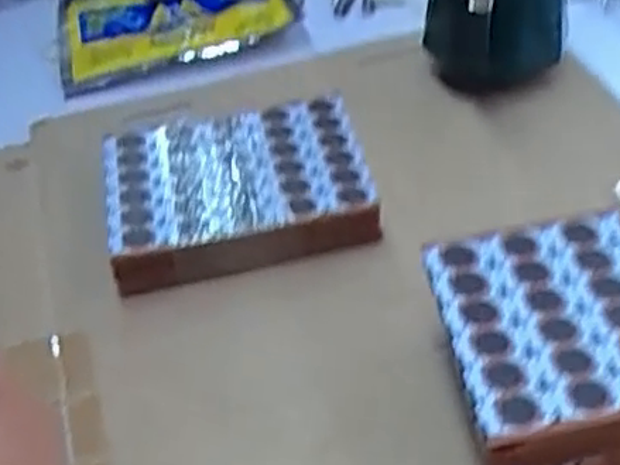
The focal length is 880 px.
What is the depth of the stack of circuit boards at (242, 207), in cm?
53.0
